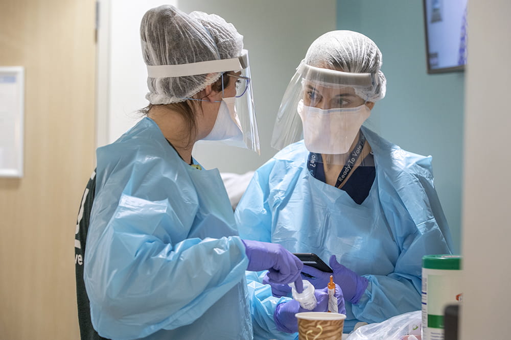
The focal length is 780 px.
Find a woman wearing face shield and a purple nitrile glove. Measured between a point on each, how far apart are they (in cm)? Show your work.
Woman wearing face shield: at (342, 194), depth ≈ 157.4 cm
Purple nitrile glove: at (295, 308), depth ≈ 141.8 cm
Gap across the image ≈ 22.9 cm
Depth gap = 157.4 - 141.8 = 15.6 cm
Total distance = √(gap across the image² + depth gap²) = √(22.9² + 15.6²) = 27.7 cm
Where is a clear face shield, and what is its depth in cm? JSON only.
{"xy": [229, 103], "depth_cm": 143.9}
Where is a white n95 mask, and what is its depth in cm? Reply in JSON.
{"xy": [331, 127], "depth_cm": 153.0}
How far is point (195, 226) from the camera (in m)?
1.342
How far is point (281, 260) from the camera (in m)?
1.307
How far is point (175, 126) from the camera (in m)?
1.392
